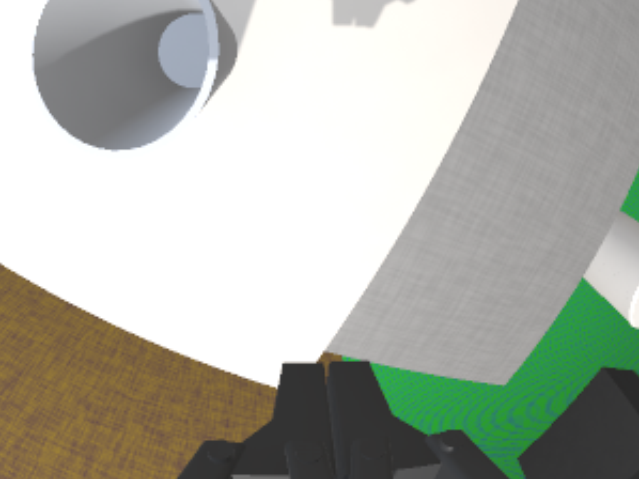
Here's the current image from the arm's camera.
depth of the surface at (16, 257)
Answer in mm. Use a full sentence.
The z-distance from the camera to the surface at (16, 257) is 259 millimetres.
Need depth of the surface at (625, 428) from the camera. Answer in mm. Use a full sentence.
Along the camera's viewing axis, the surface at (625, 428) is 1264 millimetres out.
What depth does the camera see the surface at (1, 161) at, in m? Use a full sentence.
The surface at (1, 161) has a depth from the camera of 0.222 metres.
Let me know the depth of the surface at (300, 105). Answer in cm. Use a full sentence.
In camera coordinates, the surface at (300, 105) has a depth of 22.1 centimetres.
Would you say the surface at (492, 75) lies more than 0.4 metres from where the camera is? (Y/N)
N
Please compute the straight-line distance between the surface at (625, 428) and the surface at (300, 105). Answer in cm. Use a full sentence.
As the crow flies, the surface at (625, 428) to the surface at (300, 105) is 197.5 centimetres.
